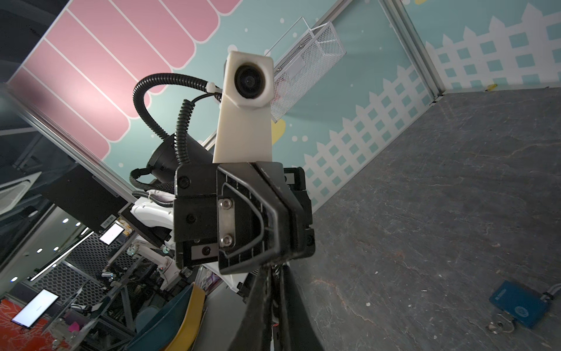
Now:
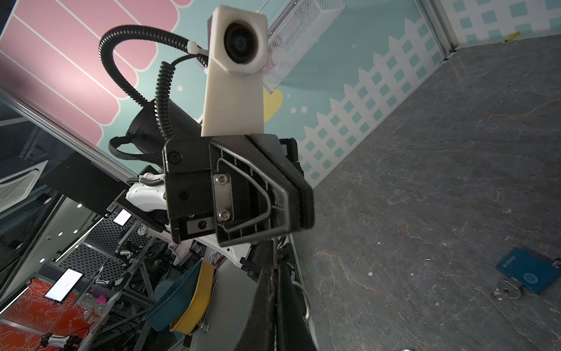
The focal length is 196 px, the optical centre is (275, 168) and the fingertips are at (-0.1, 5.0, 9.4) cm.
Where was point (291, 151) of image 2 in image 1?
[298, 180]
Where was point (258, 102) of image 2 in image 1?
[265, 133]
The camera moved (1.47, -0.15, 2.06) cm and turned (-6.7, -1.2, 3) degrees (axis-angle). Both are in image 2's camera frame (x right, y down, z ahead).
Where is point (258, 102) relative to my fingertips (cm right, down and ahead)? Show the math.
Match in image 1: (265, 133)
Lens distortion: small
Corrected for the turn = (265, 133) rotated by (6.7, 1.2, -3) degrees = (266, 109)
Shift in x = 266 - 258 = 8 px, too small to triangulate
Estimated depth: about 13.9 cm
Right of the camera: about -1.2 cm
Down from the camera: about -4.4 cm
Offset = (right, down, depth) - fingertips = (-1.2, -4.4, 13.9) - (-0.1, 5.0, 9.4) = (-1.1, -9.4, 4.5) cm
Between the fingers? no
